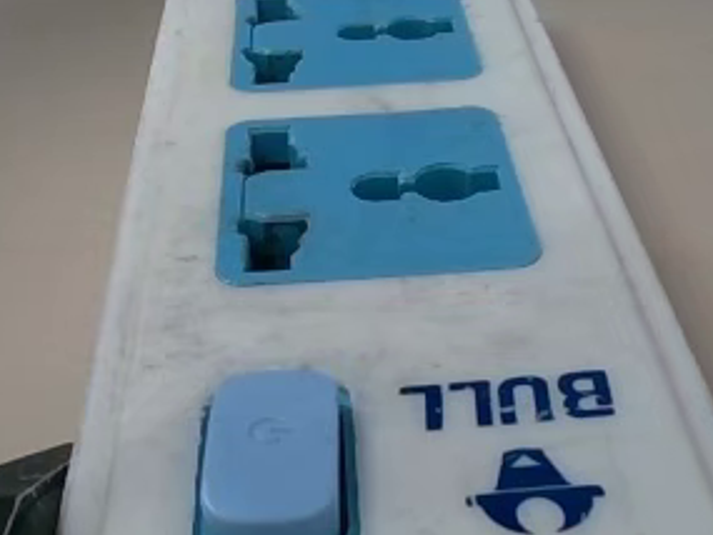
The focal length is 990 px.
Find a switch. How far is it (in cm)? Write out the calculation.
Location: (271, 436)
Opposite edges: (203, 466), (341, 466)
Apparent size = 341 - 203 = 138 px
Actual size ~ 1.0 cm
Distance = focal length * actual size / apparent size = 990 * 1.0 / 138 = 7.2 cm
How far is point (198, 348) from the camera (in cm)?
8.7
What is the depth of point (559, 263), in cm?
9.4
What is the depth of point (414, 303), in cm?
9.0
